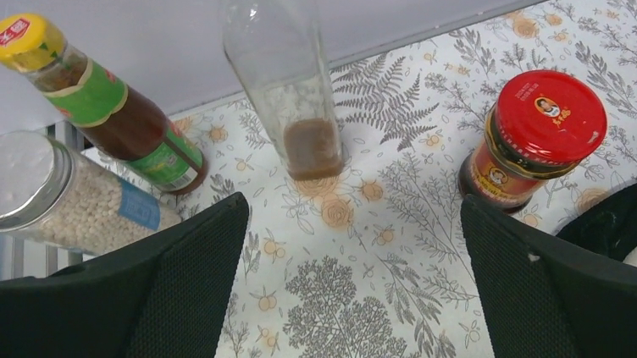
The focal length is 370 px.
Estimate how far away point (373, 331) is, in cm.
29.6
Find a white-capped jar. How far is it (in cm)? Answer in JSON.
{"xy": [73, 209], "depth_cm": 22.3}
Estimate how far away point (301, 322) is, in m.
0.301
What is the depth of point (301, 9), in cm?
19.5
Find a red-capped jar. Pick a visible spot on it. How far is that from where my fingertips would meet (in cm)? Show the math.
Where the fingertips would meet: pixel (355, 204), depth: about 14.9 cm
Red-capped jar: pixel (545, 131), depth: about 21.7 cm
Forward = object depth - fingertip depth = 21.7 - 14.9 = 6.8 cm
Right of the fingertips: about 11.2 cm
Down from the fingertips: about -3.5 cm
Distance = sqrt(forward^2 + right^2 + down^2) = sqrt(6.8^2 + 11.2^2 + (-3.5)^2) = 13.6 cm
